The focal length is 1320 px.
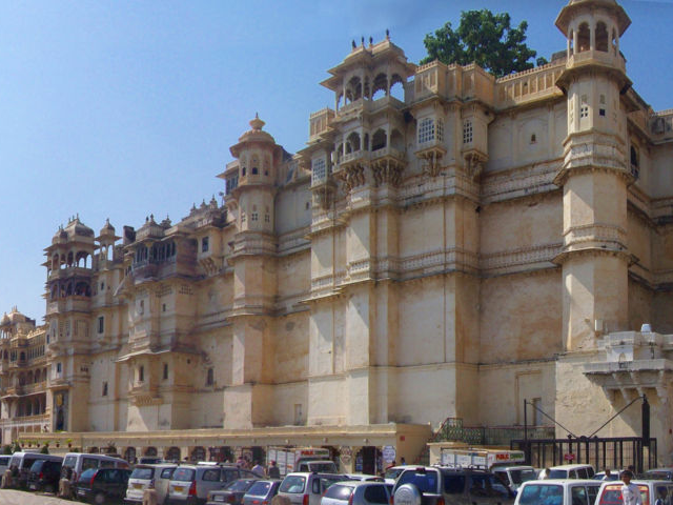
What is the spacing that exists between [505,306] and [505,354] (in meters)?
1.85

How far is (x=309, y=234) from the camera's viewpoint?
60965 mm

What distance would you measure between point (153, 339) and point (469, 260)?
28.5m

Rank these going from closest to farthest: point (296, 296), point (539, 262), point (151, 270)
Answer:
1. point (539, 262)
2. point (296, 296)
3. point (151, 270)

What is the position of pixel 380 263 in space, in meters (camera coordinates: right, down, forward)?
(1.75, 0.44, 53.42)

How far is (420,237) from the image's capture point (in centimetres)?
5278

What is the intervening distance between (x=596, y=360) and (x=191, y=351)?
33945 mm

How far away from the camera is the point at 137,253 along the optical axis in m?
80.1

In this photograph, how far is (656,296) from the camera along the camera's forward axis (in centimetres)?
5180

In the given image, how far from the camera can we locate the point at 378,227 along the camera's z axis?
53939 millimetres

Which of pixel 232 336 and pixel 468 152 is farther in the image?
pixel 232 336

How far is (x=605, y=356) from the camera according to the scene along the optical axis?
143ft

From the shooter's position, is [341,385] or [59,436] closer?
[341,385]

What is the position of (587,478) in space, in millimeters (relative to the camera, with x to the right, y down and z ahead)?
(5294, 4815, 27617)

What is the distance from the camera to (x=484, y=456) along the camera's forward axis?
35.1m

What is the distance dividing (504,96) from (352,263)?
920cm

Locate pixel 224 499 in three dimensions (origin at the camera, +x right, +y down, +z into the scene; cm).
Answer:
(-238, 533, 2924)

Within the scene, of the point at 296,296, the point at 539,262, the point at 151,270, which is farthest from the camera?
the point at 151,270

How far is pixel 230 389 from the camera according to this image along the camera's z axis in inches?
2583

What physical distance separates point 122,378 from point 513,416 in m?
37.5

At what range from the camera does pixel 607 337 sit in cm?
4379

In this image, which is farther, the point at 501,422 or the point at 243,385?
the point at 243,385

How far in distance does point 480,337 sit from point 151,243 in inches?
1239
